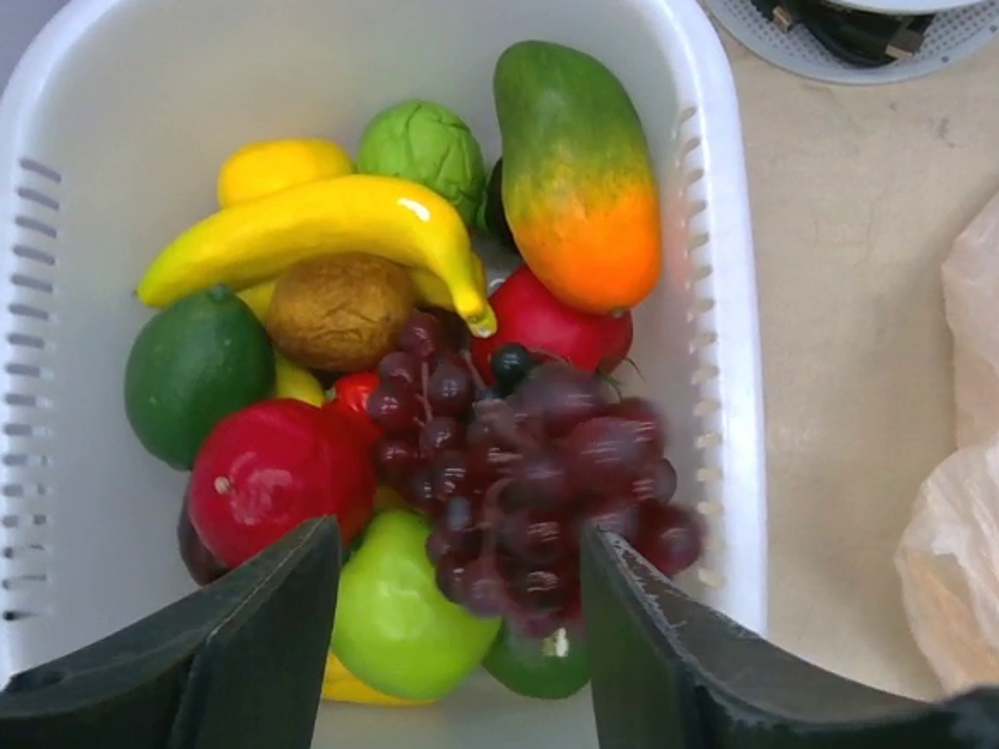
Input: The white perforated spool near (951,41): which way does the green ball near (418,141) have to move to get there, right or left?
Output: Right
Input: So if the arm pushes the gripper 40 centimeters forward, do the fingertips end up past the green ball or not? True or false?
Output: True
